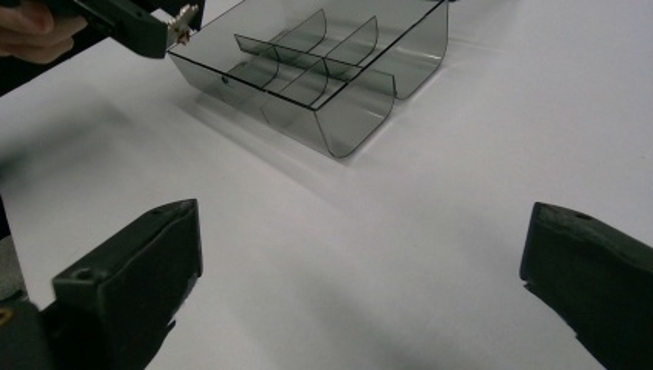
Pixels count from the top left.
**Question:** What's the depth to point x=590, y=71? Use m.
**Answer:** 0.197m.

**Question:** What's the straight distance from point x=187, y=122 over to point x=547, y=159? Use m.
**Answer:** 0.260m.

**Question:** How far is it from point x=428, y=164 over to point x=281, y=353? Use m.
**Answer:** 0.122m.

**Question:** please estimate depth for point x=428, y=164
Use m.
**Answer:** 0.186m.

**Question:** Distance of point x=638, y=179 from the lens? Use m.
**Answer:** 0.149m.

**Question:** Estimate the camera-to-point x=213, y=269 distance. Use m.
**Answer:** 0.181m.

